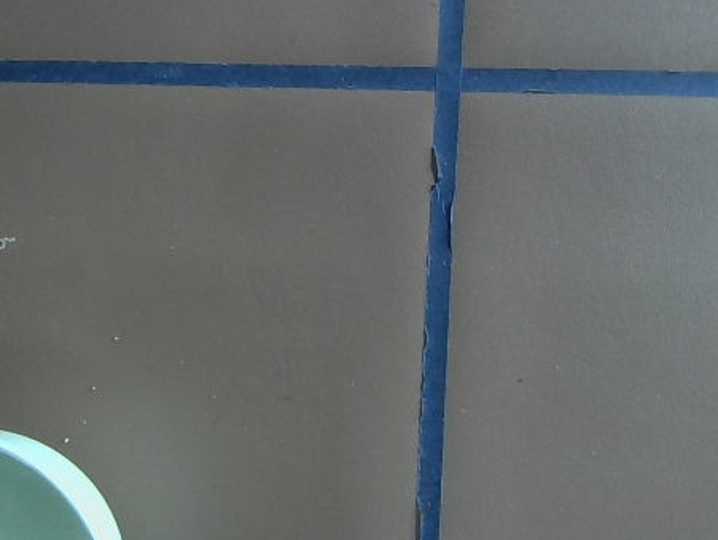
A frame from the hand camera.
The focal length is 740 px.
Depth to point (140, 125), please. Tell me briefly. Looks like 31.4 centimeters.
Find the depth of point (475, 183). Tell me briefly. Around 30.8 centimeters.
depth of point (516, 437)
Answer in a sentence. It's about 31.4 centimeters away.
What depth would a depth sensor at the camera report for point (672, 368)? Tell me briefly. Around 30.9 centimeters.
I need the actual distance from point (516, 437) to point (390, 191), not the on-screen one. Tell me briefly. Around 11.5 centimeters, point to point.
